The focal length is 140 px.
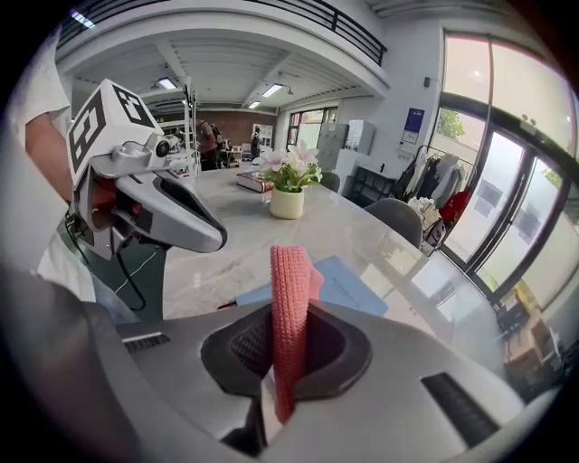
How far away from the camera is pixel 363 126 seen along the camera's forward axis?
2187mm

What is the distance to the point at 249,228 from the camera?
337mm

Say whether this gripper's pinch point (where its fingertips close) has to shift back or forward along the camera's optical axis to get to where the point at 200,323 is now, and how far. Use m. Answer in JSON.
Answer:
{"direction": "back", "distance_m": 0.054}

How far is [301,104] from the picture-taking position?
3.846m

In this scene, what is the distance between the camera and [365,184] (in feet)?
8.833

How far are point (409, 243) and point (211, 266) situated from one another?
59.3 centimetres

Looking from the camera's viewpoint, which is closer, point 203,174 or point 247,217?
point 247,217

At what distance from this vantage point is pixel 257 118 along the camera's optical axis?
4.562 m

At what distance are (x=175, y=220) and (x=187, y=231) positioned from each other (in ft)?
0.043

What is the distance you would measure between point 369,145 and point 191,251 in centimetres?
350.3

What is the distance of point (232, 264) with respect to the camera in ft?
0.783

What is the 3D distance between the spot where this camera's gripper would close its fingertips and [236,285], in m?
0.136

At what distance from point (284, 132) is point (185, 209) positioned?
20.810 ft

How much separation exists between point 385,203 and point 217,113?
649.1 centimetres

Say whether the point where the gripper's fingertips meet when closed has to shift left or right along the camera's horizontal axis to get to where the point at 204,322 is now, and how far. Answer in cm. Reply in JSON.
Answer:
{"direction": "left", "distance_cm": 3.7}

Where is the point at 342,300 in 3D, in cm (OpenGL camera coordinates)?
(8.3, -11.7, -20.3)

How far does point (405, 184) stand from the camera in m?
1.952

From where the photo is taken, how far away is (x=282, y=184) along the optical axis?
36.1cm

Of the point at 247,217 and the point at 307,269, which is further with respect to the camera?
the point at 247,217

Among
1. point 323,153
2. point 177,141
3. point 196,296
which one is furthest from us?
point 323,153

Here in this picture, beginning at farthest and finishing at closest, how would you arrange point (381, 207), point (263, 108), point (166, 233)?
1. point (263, 108)
2. point (381, 207)
3. point (166, 233)

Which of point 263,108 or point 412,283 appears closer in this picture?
point 412,283

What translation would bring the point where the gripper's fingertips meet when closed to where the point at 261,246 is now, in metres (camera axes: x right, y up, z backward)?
(-0.060, 0.018, -0.184)

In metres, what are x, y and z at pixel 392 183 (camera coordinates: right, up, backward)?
(1.929, 0.908, -2.203)

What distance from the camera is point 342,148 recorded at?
2778 mm

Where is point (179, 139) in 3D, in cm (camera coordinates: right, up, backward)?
(-165.4, 133.6, -144.4)

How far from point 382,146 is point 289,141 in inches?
148.48
